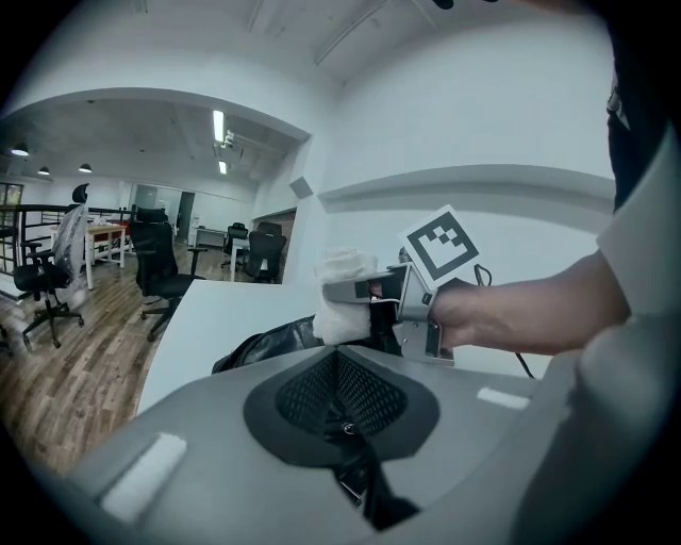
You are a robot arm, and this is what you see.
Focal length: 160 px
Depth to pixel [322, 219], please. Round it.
Looks like 1.61 m.

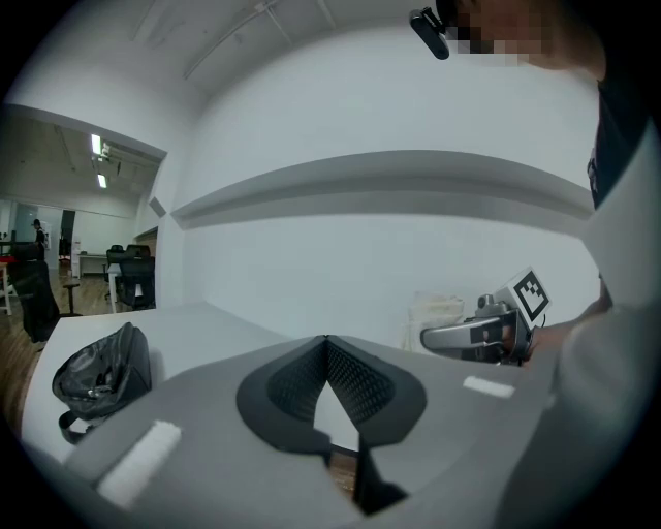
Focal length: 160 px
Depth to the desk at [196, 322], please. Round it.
Looks like 0.68 m.

